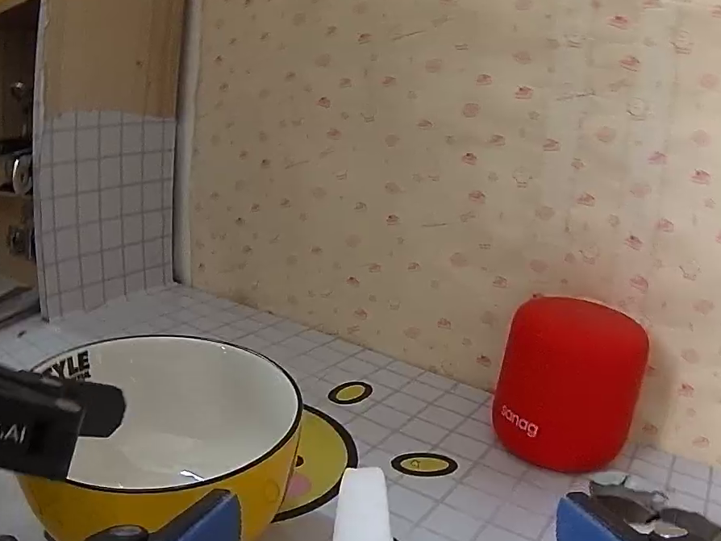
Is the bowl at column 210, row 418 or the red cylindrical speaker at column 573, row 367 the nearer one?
The bowl
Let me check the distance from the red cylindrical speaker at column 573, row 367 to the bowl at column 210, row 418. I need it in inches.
Approximately 6.8 inches
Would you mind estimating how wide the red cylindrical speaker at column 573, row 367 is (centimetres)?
Approximately 7.5 centimetres
